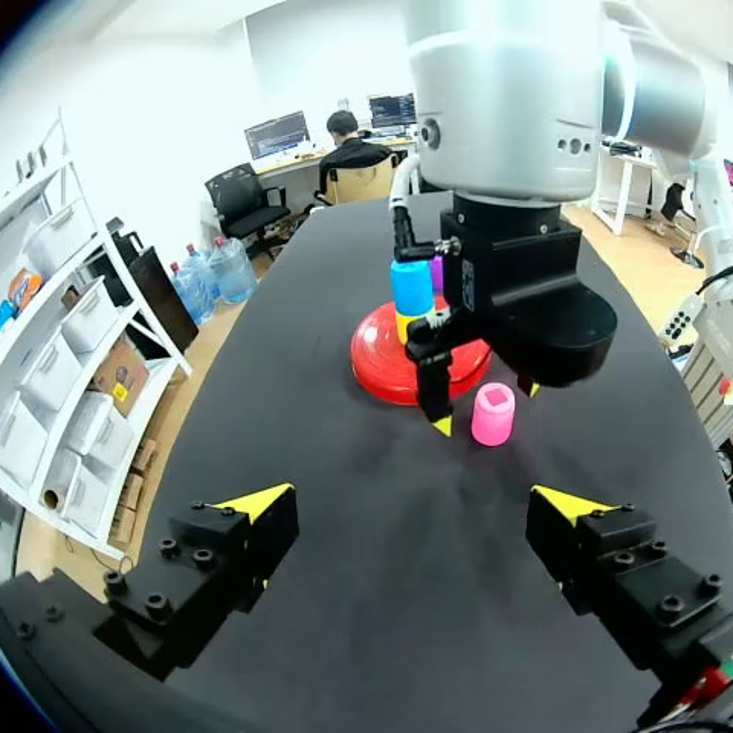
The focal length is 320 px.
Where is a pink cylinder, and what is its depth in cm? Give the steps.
Location: (492, 423)
Edge pixels: (474, 412), (512, 417)
Apparent span = sqrt((512 - 474)^2 + (417 - 412)^2) = 38 px
Physical span ≈ 3.5 cm
Depth = focal length * physical span / apparent span = 320 * 3.5 / 38 = 29.5 cm
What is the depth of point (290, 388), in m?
0.386
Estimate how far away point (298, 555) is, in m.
0.246
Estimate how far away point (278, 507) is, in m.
0.094
